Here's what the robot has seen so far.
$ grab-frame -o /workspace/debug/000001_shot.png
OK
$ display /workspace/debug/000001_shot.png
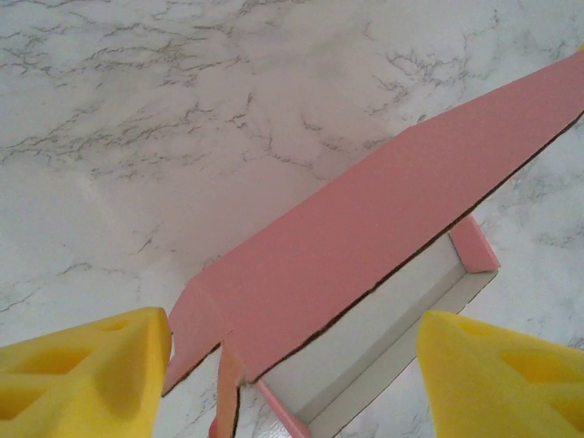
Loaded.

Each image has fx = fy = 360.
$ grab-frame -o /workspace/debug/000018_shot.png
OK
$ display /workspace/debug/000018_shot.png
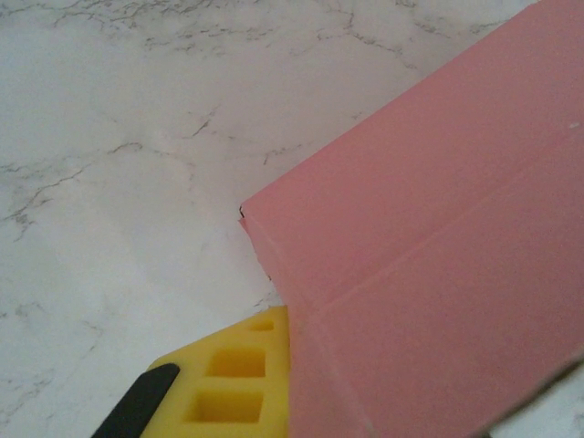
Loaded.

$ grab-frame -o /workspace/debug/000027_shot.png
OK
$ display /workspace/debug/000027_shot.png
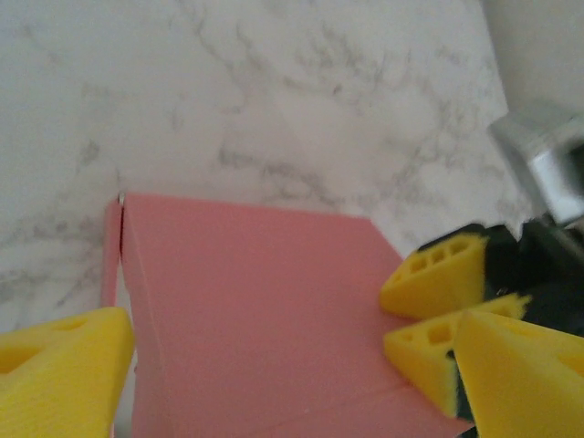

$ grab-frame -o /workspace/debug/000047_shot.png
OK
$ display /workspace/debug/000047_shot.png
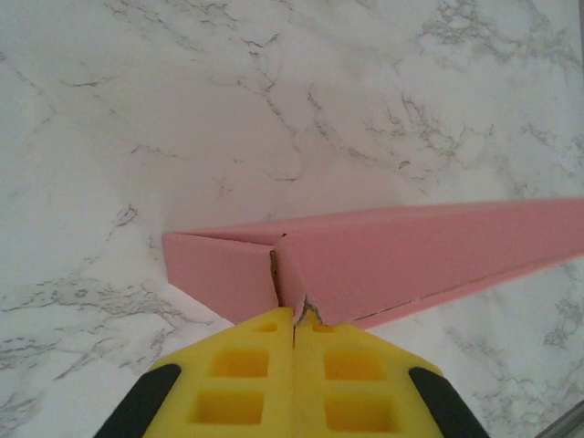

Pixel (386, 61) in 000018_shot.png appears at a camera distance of 0.216 m.
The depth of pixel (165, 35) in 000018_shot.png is 0.198 m.
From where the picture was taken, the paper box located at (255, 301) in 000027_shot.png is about 0.167 m away.
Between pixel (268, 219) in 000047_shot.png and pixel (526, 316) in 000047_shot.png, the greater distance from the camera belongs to pixel (526, 316) in 000047_shot.png.
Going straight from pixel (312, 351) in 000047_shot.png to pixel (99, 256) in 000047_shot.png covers 0.155 m.
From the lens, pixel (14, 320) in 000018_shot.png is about 0.183 m away.
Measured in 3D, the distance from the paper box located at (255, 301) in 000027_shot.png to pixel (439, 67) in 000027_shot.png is 0.441 m.
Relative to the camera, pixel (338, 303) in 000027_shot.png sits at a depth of 0.195 m.
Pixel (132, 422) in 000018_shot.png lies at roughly 0.049 m from the camera.
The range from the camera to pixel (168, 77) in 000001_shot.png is 0.245 m.
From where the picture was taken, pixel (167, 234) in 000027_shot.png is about 0.179 m away.
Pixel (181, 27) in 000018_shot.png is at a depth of 0.200 m.
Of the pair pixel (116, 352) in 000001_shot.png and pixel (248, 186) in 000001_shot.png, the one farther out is pixel (248, 186) in 000001_shot.png.
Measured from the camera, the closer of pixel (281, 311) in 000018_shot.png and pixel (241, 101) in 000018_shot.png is pixel (281, 311) in 000018_shot.png.
